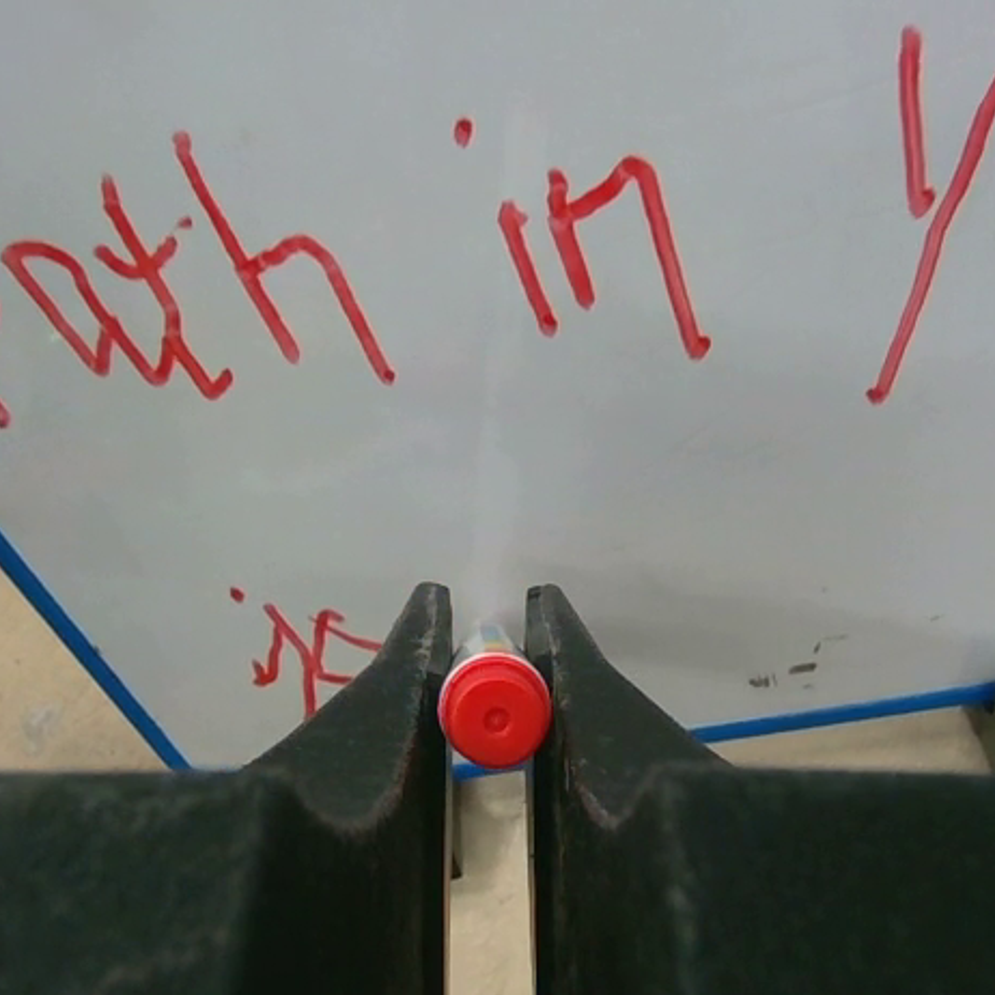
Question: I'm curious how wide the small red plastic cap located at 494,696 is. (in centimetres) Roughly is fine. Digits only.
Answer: 1

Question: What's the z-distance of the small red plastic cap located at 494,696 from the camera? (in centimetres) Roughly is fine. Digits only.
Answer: 9

